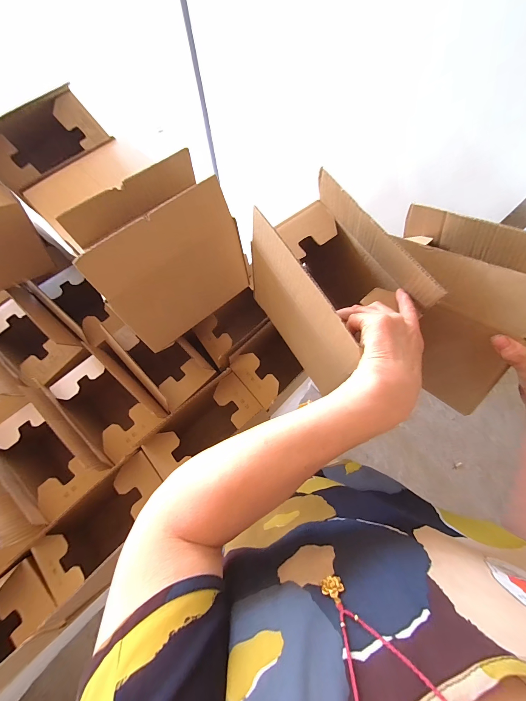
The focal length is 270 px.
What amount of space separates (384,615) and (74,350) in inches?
27.14

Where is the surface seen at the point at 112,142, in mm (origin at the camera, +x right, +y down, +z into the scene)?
(-307, -425, 556)

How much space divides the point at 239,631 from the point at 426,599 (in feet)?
0.413

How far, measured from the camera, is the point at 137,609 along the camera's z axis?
173 mm

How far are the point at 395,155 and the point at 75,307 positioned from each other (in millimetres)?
772

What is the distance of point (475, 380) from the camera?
0.370 metres

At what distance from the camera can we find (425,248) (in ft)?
1.138

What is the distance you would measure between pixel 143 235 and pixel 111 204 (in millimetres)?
96

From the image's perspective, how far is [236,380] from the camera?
576 mm

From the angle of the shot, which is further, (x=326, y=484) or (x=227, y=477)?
(x=326, y=484)

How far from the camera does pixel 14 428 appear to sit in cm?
52.8

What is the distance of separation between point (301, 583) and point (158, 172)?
0.528 meters

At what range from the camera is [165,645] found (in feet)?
0.513

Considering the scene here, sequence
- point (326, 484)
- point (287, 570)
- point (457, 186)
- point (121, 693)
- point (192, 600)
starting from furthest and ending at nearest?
point (457, 186)
point (326, 484)
point (287, 570)
point (192, 600)
point (121, 693)

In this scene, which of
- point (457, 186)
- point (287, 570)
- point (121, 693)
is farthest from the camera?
point (457, 186)

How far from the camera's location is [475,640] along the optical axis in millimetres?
154

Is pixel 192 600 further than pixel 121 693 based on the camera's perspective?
Yes

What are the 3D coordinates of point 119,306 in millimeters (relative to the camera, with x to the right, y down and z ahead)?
(-205, -63, 391)

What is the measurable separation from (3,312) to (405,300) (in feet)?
2.766

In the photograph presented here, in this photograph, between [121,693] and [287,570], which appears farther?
[287,570]

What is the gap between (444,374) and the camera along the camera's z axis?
1.341 ft

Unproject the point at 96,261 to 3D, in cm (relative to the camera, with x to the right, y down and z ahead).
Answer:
(-20.6, -11.1, 33.7)

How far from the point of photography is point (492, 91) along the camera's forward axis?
0.353 meters
